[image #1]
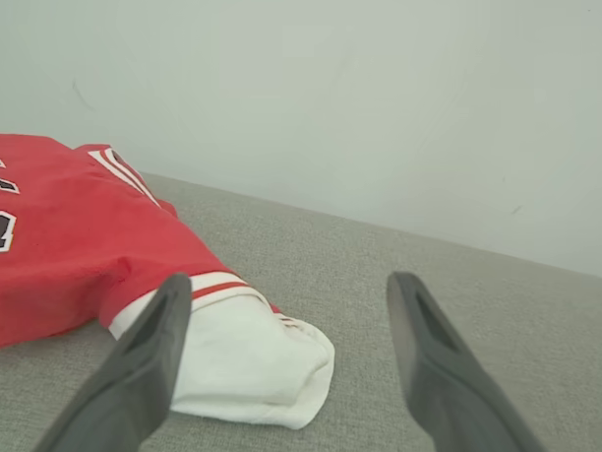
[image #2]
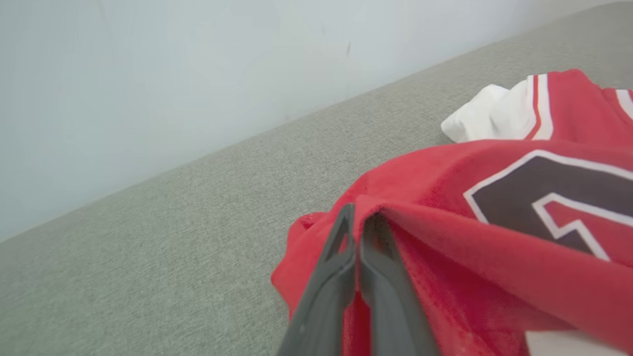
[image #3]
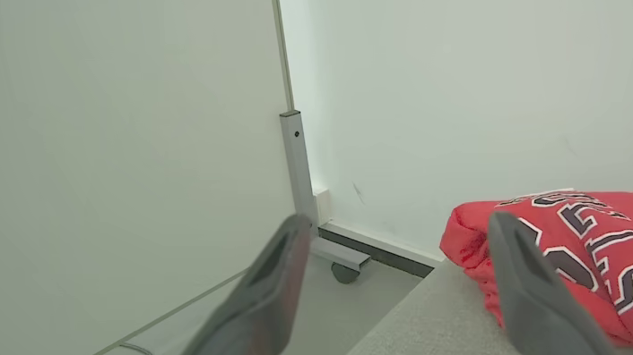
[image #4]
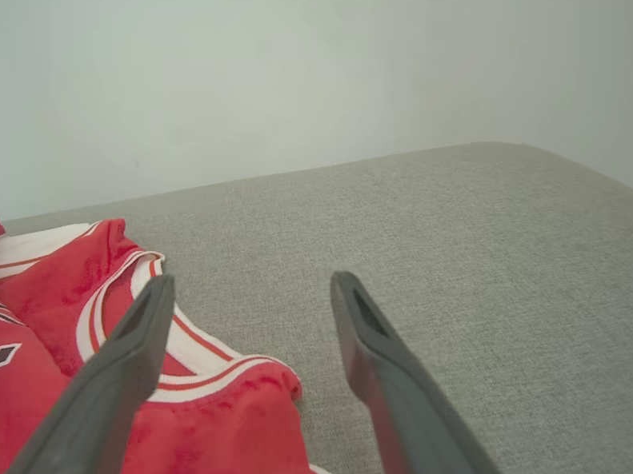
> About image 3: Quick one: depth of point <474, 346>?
31.1 centimetres.
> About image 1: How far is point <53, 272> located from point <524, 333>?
31.7 centimetres.
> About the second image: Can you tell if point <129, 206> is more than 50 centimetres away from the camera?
No.
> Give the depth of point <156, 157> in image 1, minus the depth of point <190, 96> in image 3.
-18.6 centimetres.
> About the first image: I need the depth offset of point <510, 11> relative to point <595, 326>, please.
17.9 centimetres.
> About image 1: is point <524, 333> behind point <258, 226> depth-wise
No.
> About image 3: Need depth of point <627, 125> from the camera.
58.4 centimetres.
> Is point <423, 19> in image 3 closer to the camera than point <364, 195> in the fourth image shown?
No.
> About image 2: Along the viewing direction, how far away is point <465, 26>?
53.3 centimetres.
